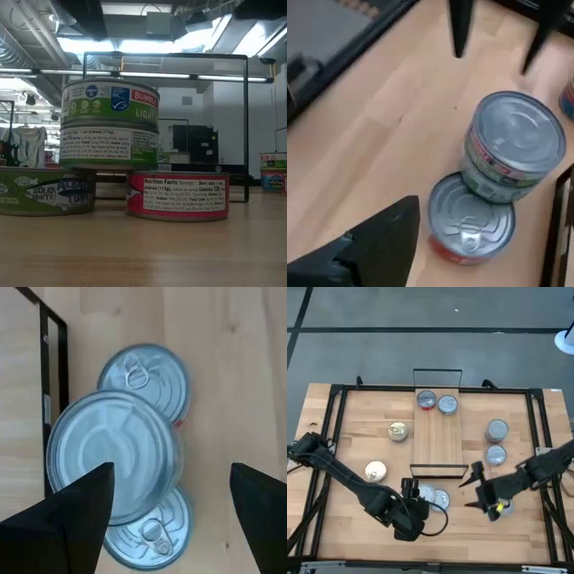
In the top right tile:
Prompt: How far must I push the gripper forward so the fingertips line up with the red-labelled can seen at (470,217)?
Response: 0.135 m

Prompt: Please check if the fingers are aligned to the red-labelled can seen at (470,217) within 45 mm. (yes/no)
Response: no

